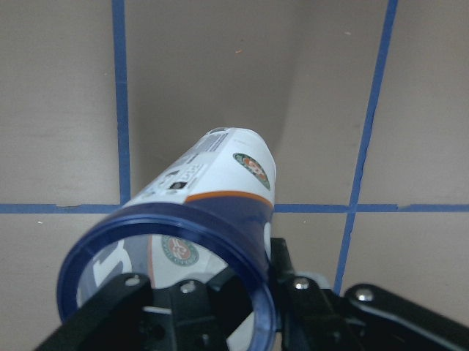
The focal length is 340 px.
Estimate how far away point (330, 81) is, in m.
0.327
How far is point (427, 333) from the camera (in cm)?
8.8
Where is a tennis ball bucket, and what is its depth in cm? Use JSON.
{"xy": [199, 219], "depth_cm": 11.4}
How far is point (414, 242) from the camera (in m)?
0.407
